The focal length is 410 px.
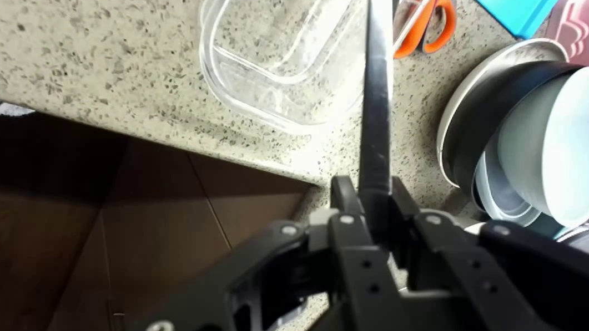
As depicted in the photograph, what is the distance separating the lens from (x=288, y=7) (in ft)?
0.97

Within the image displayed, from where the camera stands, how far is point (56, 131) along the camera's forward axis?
42.71 inches

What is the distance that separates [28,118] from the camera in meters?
1.04

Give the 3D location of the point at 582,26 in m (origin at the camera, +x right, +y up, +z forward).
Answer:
(0.292, 0.141, 0.413)

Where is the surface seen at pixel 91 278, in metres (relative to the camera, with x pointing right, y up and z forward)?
(-0.541, -0.303, 1.091)

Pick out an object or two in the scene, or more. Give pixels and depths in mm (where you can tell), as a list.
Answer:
- clear container [210, 49]
- metal spoon [378, 71]: 169 mm

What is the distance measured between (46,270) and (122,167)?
48.9 centimetres

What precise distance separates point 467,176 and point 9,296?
4.768ft

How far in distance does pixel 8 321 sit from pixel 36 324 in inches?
3.36

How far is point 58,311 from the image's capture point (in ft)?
4.29

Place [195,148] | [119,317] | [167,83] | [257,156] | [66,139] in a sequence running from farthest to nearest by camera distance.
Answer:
[66,139] > [119,317] > [257,156] > [195,148] > [167,83]

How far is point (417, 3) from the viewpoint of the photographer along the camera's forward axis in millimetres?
324

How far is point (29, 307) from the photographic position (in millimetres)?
1344

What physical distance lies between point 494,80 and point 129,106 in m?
0.32

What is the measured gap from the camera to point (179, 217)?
74.8 centimetres

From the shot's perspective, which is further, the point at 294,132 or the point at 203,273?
the point at 294,132

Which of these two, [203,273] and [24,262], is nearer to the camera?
[203,273]

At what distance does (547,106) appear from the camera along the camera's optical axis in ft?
1.13
